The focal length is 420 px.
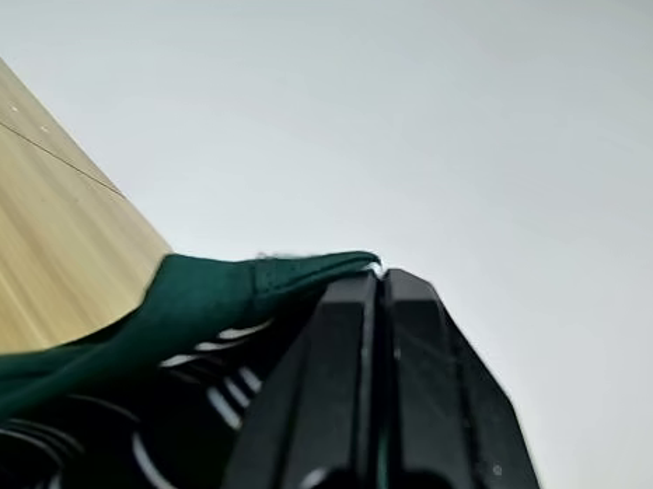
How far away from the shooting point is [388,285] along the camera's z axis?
0.262 ft

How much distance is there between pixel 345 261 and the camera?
85mm

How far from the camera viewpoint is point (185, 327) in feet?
0.293

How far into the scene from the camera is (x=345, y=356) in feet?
0.212

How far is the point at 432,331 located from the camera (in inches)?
2.65

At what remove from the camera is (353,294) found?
77mm
